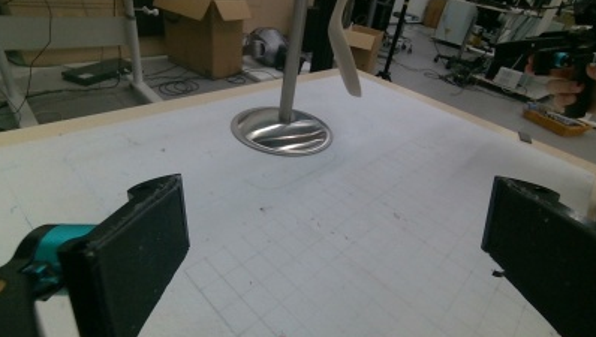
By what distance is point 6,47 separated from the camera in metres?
1.465

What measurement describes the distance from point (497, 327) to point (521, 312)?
35 millimetres

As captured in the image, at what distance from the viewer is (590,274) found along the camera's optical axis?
62 mm

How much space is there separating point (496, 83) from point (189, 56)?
2812 millimetres

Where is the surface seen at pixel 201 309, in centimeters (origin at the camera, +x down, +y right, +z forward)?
(10.1, -6.9, 23.1)

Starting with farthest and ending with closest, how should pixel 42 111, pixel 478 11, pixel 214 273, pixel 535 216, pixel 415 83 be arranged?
pixel 478 11 → pixel 415 83 → pixel 42 111 → pixel 214 273 → pixel 535 216

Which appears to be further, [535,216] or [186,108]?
[186,108]

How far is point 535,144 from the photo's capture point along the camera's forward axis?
0.610m

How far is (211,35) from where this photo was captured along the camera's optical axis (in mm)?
2085

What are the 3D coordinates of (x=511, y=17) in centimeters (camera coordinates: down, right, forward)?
(-156.4, 220.6, 331.4)

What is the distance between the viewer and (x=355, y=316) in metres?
0.245

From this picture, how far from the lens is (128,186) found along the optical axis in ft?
1.078

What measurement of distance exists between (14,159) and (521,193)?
435mm

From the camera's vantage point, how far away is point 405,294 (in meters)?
0.269

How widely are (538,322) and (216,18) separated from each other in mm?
2205

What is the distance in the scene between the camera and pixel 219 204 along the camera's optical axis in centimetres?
32.7

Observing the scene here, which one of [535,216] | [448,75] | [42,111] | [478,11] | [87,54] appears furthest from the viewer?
[478,11]

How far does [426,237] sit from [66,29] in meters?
1.923

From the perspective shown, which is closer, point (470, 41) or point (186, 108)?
point (186, 108)

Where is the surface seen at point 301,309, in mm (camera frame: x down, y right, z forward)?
(106, 3, 243)

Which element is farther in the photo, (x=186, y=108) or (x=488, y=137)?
(x=488, y=137)

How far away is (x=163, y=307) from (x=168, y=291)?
13 millimetres

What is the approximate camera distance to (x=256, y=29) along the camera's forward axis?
8.436 ft
